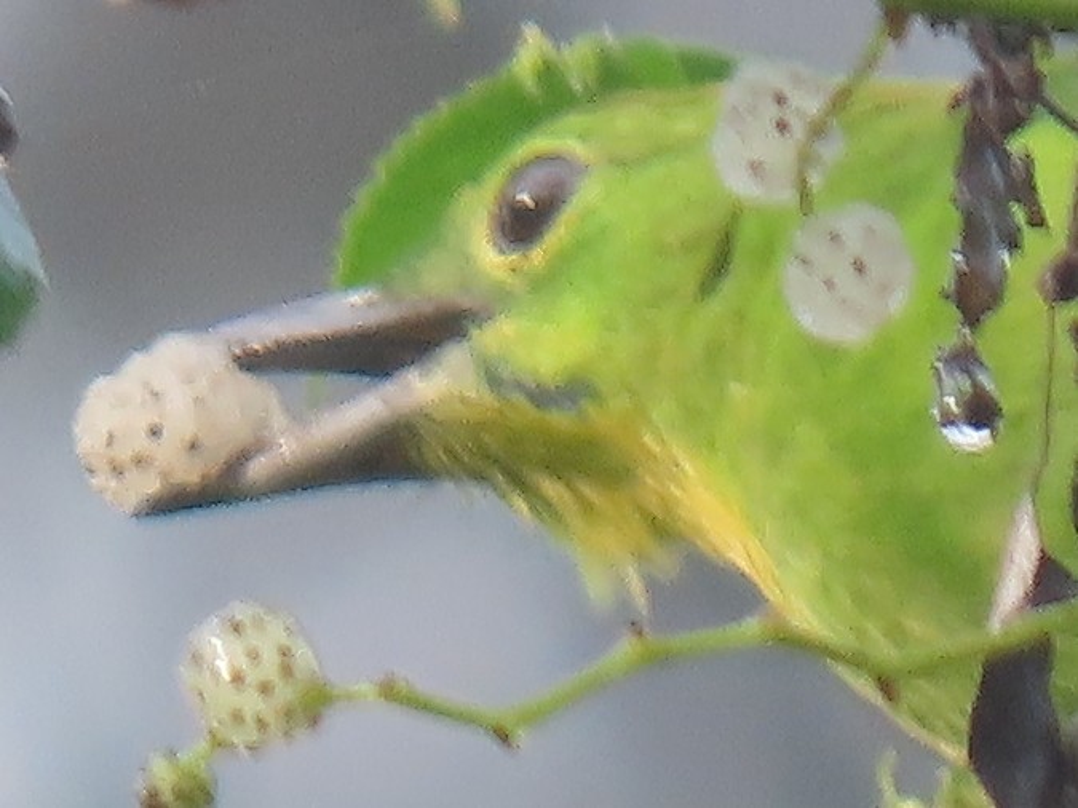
> Depth estimate for the speckled white fruit at 171,420, please.
around 5.7 inches
> Give the depth of the green stem at 834,110 relative to the camera.
around 4.5 inches
> How much farther from the viewer is the spot at 882,353 than the water droplet at 965,398?
around 1.2 inches
> What's the distance between the spot at 895,192 and the speckled white fruit at 171,420?
around 1.7 inches
> Report the point-to-point distance between the green stem at 834,110 and the water droplet at 965,398.
around 0.6 inches
> What distance separates the spot at 895,192 from the camera?
around 5.6 inches
> How far does the camera sit from the spot at 922,187?
around 5.6 inches
> What's the range from the camera to the spot at 414,417?
around 6.0 inches
